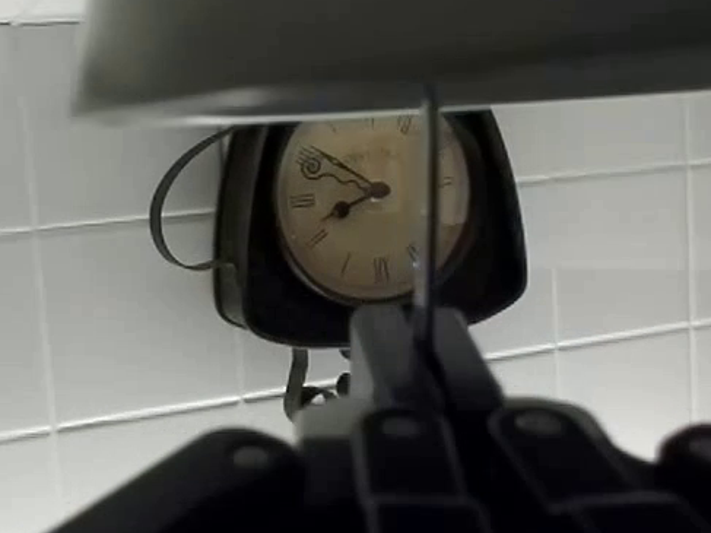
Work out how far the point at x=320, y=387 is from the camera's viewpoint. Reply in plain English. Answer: Looking through the camera, the point at x=320, y=387 is about 61.9cm away.
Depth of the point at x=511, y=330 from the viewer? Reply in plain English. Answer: The photo places the point at x=511, y=330 at a depth of 69.8cm.
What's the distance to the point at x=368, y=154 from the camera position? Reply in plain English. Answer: From the viewpoint of this photo, the point at x=368, y=154 is 59.8cm away.
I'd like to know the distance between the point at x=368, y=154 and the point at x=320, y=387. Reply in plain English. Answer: The distance separating the point at x=368, y=154 and the point at x=320, y=387 is roughly 13.6cm.
